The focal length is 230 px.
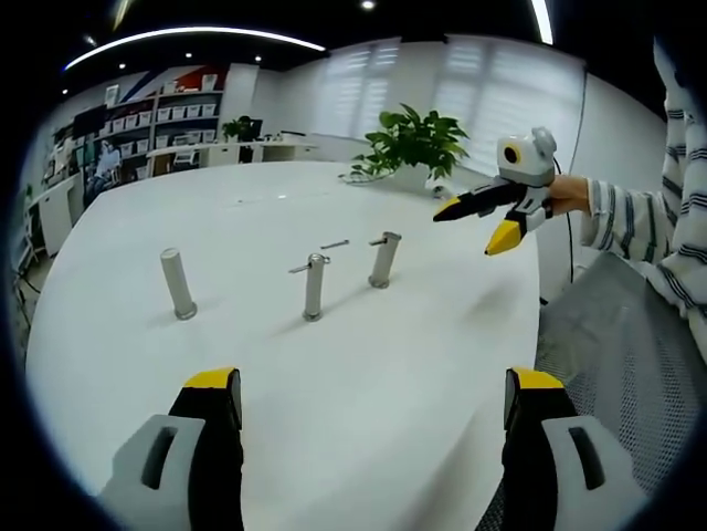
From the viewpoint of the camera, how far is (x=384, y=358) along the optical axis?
191 millimetres

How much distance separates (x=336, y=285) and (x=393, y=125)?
2.670ft

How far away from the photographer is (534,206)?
8.23 inches

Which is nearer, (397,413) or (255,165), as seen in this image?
(397,413)

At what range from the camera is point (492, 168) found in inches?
79.90

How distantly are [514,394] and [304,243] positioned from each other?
31.7cm

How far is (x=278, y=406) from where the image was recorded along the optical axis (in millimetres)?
132

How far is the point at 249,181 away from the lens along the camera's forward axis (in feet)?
1.979

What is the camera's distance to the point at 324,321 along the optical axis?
0.701ft

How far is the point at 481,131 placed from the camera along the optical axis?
6.434 ft

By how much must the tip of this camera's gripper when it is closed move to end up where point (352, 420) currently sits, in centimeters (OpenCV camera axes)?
(-1.5, 4.4, 2.1)

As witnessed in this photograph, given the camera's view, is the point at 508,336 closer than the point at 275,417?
No

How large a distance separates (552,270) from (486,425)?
249.6 centimetres

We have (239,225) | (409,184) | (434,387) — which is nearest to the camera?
(434,387)

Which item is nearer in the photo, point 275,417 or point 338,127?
point 275,417

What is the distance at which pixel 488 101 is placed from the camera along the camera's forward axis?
1.774 metres

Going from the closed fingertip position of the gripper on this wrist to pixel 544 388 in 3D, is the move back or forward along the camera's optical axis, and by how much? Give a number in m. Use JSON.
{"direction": "back", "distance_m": 0.043}

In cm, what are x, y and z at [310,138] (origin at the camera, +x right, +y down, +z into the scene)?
(-104.4, -233.3, 358.1)

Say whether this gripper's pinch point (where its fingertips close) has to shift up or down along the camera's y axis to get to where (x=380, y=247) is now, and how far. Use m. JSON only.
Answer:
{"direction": "up", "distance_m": 0.085}

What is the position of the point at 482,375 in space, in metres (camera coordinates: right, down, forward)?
(0.107, 0.100, 0.190)

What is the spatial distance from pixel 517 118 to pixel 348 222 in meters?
2.449

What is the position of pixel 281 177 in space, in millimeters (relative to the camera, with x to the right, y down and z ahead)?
(-300, -315, 706)

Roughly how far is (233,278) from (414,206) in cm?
58.5

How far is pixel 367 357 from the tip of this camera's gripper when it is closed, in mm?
75

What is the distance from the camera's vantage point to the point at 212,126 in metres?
3.172

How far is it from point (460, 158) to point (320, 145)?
2371mm

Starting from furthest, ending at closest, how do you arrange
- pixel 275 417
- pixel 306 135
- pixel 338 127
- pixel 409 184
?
1. pixel 306 135
2. pixel 338 127
3. pixel 409 184
4. pixel 275 417
